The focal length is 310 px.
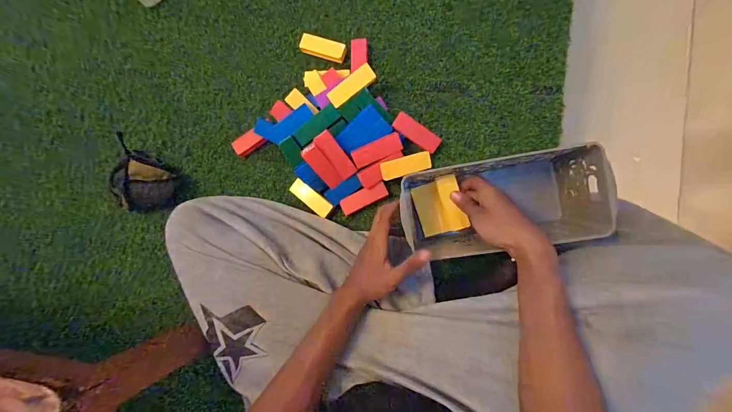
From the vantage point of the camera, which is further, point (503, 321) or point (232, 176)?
point (232, 176)

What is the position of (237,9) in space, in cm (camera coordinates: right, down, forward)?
(-26.6, -40.6, 63.5)

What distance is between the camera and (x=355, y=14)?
23.45 inches

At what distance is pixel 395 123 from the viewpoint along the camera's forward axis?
0.528 m

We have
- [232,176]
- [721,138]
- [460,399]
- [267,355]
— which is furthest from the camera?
[721,138]

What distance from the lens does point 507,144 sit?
53.0 cm

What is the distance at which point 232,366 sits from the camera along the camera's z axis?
0.435m

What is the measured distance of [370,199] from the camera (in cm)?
54.7

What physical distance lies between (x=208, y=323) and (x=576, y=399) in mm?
461

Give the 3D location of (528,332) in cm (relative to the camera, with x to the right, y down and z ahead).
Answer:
(19.0, 14.8, 35.9)

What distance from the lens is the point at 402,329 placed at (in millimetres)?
436

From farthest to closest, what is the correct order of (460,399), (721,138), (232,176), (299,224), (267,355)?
(721,138)
(232,176)
(299,224)
(267,355)
(460,399)

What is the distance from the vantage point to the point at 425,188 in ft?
1.701

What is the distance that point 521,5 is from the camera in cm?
54.2

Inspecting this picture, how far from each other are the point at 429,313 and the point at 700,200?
0.826m

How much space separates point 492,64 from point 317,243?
43.7 centimetres

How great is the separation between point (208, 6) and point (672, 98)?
1157mm

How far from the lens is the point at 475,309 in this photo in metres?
0.416

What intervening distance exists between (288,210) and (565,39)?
0.554 meters

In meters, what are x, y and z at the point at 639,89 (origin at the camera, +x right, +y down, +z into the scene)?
(0.771, -0.329, 0.867)

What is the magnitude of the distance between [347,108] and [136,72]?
0.475 meters

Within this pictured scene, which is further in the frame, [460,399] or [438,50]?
[438,50]

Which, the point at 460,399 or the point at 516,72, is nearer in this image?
the point at 460,399
